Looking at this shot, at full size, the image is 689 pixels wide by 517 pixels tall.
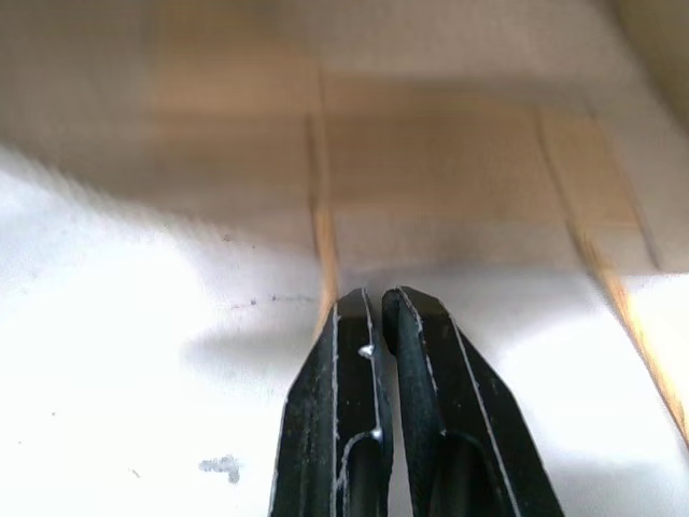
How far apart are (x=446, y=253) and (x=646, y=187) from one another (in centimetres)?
7.0

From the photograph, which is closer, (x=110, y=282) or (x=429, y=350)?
(x=429, y=350)

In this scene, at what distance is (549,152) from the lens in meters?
0.13

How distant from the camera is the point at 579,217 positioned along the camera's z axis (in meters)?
0.12

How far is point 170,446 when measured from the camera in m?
0.09

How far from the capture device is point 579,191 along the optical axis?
124mm

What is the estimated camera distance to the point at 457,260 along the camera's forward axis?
0.366 ft

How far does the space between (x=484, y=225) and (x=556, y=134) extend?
0.04m

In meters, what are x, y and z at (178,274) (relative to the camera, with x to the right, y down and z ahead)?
(-0.040, 0.004, 0.104)

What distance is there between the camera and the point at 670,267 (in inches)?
4.51

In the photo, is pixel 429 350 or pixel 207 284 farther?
pixel 207 284

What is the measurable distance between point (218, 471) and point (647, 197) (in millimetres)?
139

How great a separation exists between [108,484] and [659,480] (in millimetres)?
123

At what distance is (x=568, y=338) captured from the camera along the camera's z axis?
0.11 m

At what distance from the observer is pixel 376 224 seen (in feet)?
0.36

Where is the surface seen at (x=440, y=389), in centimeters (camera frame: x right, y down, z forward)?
(1.6, 2.0, 6.5)

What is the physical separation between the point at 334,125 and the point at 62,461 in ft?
0.33

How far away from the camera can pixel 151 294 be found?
4.03 inches

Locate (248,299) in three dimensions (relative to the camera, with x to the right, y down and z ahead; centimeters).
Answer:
(-2.2, 1.0, 10.3)

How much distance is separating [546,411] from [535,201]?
57 millimetres
